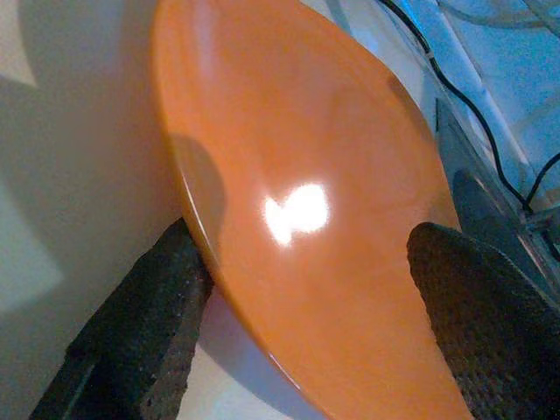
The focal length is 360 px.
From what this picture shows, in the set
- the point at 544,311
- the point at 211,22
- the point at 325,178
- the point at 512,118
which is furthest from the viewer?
the point at 512,118

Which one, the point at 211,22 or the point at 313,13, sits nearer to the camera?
the point at 211,22

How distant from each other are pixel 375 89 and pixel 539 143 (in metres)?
0.390

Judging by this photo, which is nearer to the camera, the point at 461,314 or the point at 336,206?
the point at 461,314

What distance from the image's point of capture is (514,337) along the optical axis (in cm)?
6.3

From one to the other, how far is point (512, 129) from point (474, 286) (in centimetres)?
50.9

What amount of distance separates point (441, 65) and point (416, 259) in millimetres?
431

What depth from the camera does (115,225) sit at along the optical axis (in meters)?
0.088

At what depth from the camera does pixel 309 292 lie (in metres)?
0.119

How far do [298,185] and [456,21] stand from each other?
409 millimetres

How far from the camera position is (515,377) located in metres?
0.061

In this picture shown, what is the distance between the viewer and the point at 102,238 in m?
0.086

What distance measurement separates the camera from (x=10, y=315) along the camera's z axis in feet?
0.231

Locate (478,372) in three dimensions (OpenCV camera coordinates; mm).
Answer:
(39, 32, 70)

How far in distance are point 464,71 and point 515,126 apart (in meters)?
0.109

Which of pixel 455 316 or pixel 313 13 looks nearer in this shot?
pixel 455 316

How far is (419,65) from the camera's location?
1.227 feet

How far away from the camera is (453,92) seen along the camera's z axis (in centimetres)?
42.5

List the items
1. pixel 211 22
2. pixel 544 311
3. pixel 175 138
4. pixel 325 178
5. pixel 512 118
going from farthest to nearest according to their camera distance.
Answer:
pixel 512 118, pixel 325 178, pixel 211 22, pixel 175 138, pixel 544 311

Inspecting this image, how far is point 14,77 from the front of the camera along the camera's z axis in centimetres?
8.5

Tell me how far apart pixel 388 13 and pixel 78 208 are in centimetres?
38.6

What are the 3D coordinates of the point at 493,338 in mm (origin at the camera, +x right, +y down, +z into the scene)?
(40, 24, 67)

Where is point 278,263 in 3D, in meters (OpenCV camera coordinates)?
(-0.001, 0.016, 0.113)
